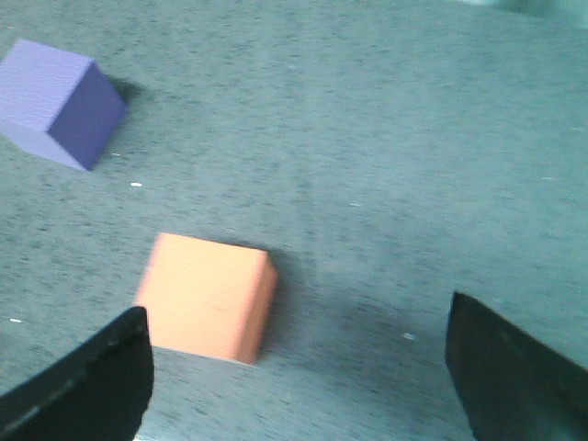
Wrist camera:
distance from camera to the orange cube at (207, 295) (cm) = 23.8
the orange cube at (207, 295) breadth (cm) = 5.8
the purple cube at (61, 102) observed depth (cm) = 28.6
